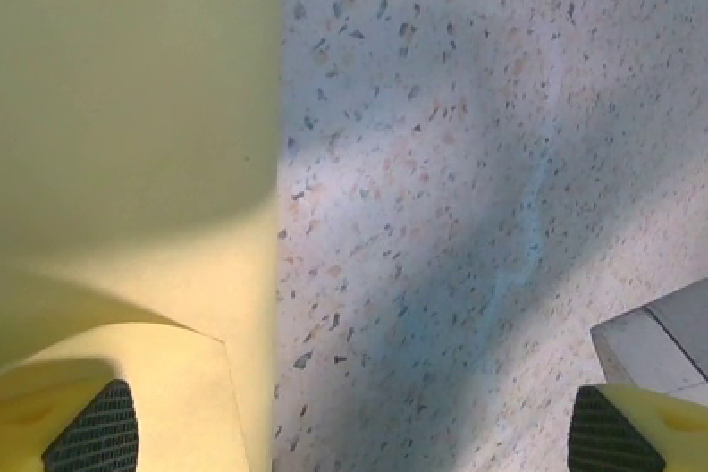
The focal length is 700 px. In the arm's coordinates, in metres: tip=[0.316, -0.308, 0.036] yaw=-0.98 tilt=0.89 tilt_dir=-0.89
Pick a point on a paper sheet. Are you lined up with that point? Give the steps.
Paper sheet: at (25, 158)
Spot straight below the gripper: (219, 334)
Gap right in the image ≈ -0.024 m
Gap up in the image ≈ 0.038 m
Image right, in the arm's axes = (cos(yaw), sin(yaw)) = (cos(-0.98), sin(-0.98)) = (0.557, -0.830)
Image up, in the arm's axes = (-sin(yaw), cos(yaw)) = (0.830, 0.557)
Move = gap right × image right + gap up × image up = -0.024 × (0.557, -0.830) + 0.038 × (0.830, 0.557) = (0.018, 0.041) m
Goal = tip + move = (0.316, -0.308) + (0.018, 0.041) = (0.334, -0.267) m
Length of the move = √(0.018² + 0.041²) = 0.045 m
Lined up (within 0.02 m)? 0.045 ≥ 0.02, so no
